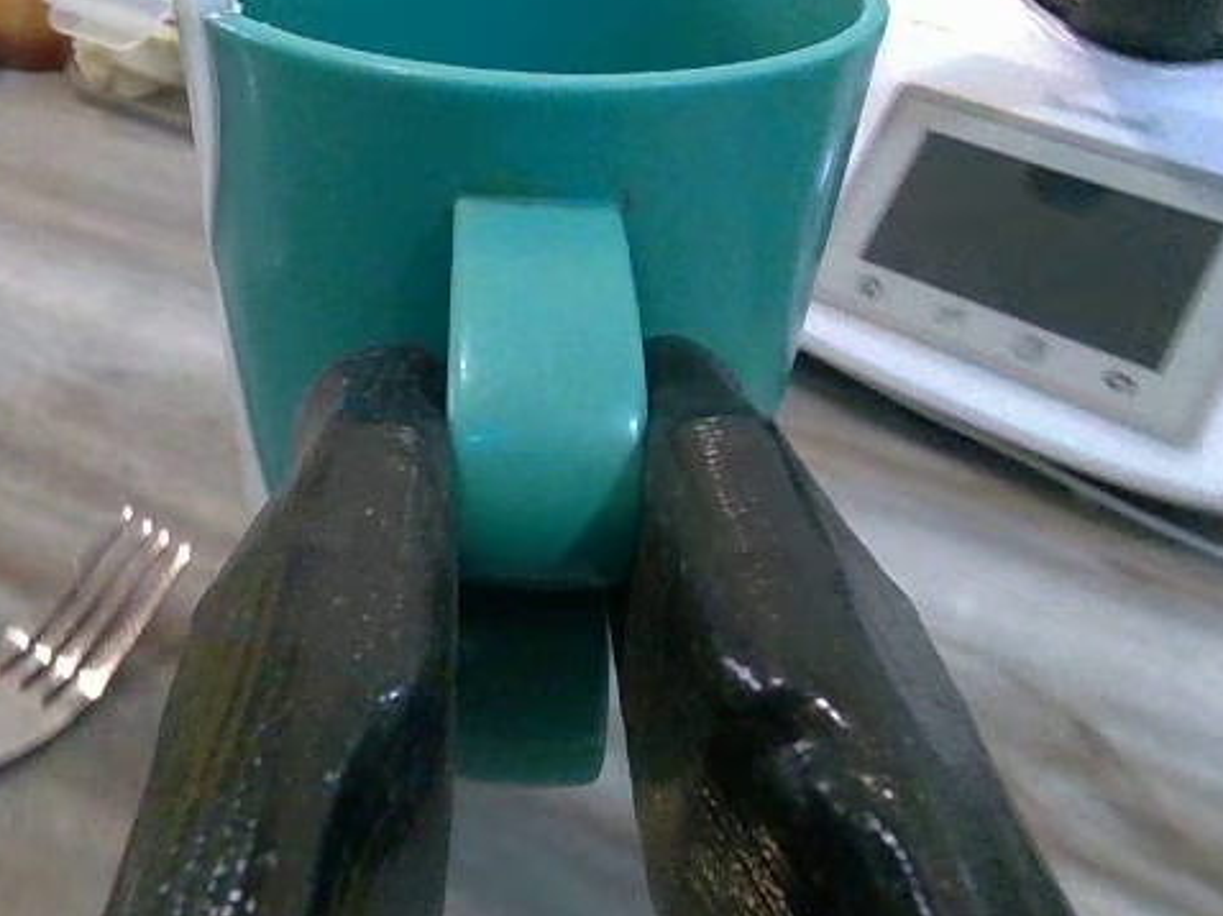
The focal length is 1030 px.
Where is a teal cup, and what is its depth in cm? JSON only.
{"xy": [530, 139], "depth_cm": 9.2}
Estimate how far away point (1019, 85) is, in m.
0.350
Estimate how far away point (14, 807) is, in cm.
17.6
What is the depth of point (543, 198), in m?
0.095
